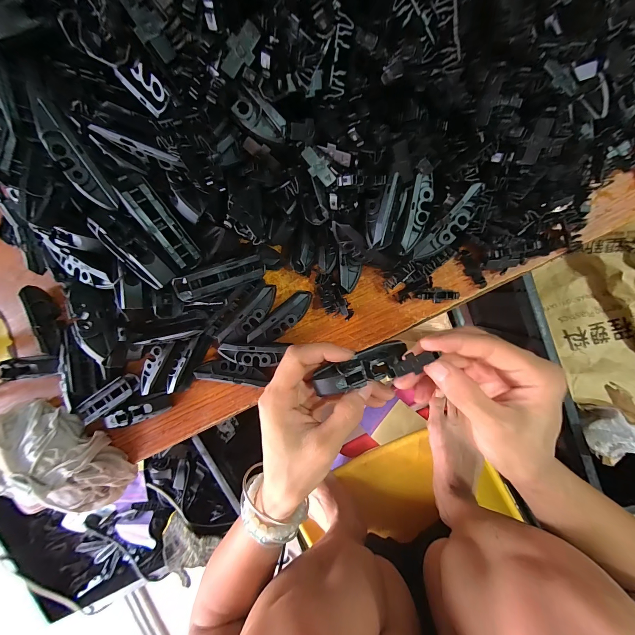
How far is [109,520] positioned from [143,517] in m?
0.099

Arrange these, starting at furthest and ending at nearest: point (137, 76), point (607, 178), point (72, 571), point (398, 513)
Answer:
point (72, 571) → point (398, 513) → point (607, 178) → point (137, 76)

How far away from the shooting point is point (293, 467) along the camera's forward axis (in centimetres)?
18.7

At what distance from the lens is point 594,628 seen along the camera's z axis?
0.448 feet

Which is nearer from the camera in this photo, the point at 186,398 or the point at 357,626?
the point at 357,626

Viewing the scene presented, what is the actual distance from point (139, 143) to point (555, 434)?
310mm

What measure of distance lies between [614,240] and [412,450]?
637mm

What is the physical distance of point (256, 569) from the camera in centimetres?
25.2

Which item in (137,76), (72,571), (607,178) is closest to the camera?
(137,76)

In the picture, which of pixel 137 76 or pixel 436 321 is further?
pixel 436 321

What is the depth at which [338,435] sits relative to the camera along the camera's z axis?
18.6 cm

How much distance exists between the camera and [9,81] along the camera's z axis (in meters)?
0.178

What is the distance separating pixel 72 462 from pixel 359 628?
28.7 cm

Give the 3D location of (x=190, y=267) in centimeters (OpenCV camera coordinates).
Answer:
(-9.7, -3.9, 21.8)

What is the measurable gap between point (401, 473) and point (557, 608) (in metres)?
0.335

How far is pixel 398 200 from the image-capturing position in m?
0.208

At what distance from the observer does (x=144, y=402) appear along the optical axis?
0.271 metres

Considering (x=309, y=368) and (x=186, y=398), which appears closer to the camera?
(x=309, y=368)

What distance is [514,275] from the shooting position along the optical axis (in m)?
0.245

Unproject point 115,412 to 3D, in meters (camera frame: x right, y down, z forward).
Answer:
(-0.197, 0.093, 0.277)

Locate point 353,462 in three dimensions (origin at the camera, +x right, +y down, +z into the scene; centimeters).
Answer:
(6.1, 24.8, 48.5)

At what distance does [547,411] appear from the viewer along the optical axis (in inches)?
6.62

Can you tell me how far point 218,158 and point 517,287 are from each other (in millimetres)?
568
